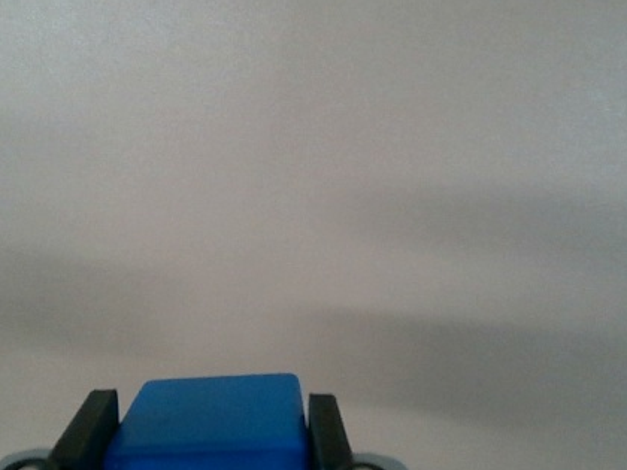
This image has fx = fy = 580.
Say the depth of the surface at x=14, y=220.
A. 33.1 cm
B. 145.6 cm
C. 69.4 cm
A
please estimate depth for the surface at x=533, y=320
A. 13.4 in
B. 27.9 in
A
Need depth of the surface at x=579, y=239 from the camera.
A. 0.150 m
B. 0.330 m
B
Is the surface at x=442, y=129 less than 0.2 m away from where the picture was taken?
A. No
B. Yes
A
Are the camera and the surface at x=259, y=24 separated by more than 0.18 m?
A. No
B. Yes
B
